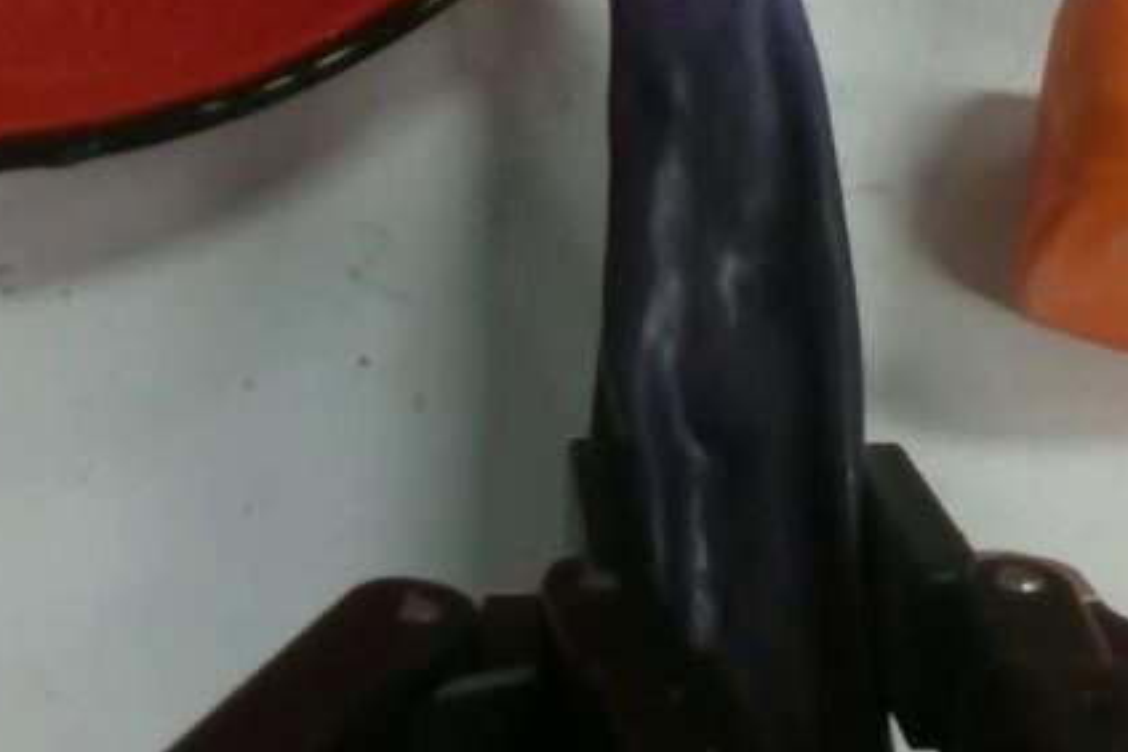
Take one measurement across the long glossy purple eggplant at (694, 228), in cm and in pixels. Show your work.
Actual size ≈ 2.5 cm
Edge pixels: (608, 235), (840, 218)
Size in the image = √((840 - 608)² + (235 - 218)²) = 233 px
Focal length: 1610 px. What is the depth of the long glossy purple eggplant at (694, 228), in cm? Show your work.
Depth = focal length × actual size / size in the image = 1610 × 2.5 / 233 = 17.3 cm
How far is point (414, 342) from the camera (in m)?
0.254
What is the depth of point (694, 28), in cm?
18.4
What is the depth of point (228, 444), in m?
0.250
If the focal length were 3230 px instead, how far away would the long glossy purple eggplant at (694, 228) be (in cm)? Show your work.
Depth = focal length × actual size / size in the image = 3230 × 2.5 / 233 = 34.7 cm
